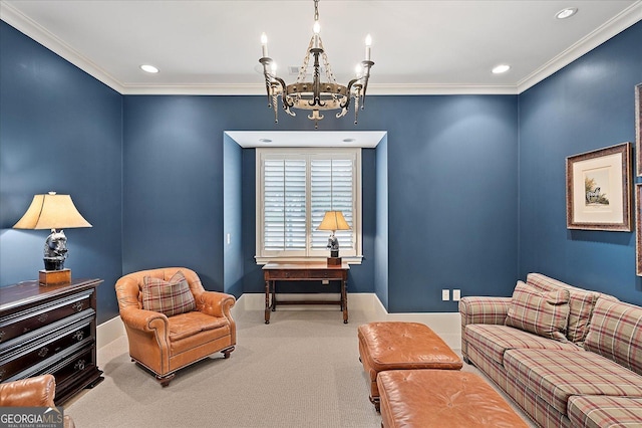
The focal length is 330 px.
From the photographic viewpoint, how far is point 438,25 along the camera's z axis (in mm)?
2684

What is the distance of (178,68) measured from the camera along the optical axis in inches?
137

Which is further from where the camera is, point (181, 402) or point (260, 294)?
point (260, 294)

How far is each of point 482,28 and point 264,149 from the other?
10.3 ft

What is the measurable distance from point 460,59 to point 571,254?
7.09 feet

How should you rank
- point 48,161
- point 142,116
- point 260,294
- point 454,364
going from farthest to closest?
point 260,294 → point 142,116 → point 48,161 → point 454,364

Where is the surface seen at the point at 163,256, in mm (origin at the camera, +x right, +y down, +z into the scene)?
(-1914, 517, 3973)

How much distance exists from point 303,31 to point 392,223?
230cm

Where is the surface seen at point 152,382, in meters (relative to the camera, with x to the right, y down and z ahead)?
(-1.44, 1.44, 2.80)

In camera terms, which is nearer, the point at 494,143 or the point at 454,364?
the point at 454,364

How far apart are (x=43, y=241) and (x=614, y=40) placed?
5058 millimetres

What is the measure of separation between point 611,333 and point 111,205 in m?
4.70

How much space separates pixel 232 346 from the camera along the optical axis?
3.26 meters

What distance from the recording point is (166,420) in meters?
2.29

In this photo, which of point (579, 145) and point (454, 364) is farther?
point (579, 145)

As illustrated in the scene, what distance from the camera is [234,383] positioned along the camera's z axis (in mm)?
2777

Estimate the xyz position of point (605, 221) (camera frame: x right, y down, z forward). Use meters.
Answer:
(2.38, 0.06, 2.74)

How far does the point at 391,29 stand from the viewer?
8.95 ft

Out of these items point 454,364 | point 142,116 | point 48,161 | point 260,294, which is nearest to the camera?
point 454,364

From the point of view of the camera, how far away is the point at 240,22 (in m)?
2.63

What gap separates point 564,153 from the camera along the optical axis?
10.5ft

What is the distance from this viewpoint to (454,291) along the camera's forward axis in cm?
396

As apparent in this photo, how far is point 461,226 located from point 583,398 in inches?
92.7
